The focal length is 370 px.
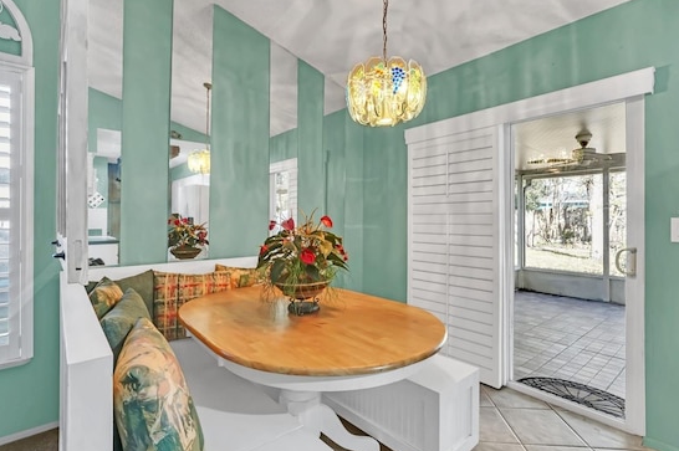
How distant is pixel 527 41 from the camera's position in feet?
7.91

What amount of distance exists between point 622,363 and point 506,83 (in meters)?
2.46

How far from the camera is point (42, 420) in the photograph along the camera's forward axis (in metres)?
2.04

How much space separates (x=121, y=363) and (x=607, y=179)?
19.0ft

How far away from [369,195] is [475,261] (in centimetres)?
122

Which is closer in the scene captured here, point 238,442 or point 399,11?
point 238,442

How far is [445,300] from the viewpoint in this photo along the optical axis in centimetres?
293

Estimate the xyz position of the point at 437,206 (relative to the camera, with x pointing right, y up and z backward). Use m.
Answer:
(0.77, 0.15, -2.96)

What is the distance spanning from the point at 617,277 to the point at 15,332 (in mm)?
6400

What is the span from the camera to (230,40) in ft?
8.83

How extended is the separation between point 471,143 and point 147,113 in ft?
7.37

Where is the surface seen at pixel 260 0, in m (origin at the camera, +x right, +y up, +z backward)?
(-0.55, 1.57, -2.50)

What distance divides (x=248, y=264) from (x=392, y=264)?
133 centimetres

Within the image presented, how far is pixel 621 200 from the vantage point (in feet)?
15.2

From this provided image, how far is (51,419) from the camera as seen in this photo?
2.07 meters

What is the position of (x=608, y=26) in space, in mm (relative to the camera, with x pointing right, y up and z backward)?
(1490, 1108, -2085)

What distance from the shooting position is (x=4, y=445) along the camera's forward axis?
75.7 inches

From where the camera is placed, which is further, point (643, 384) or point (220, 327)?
point (643, 384)

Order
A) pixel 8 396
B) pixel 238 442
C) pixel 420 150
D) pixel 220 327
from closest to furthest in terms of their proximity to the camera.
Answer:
1. pixel 238 442
2. pixel 220 327
3. pixel 8 396
4. pixel 420 150

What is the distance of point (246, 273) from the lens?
8.22 ft

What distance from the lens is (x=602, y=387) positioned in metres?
2.74

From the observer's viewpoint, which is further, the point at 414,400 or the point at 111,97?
the point at 111,97

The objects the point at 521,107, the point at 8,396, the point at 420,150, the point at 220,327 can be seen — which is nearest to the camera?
the point at 220,327
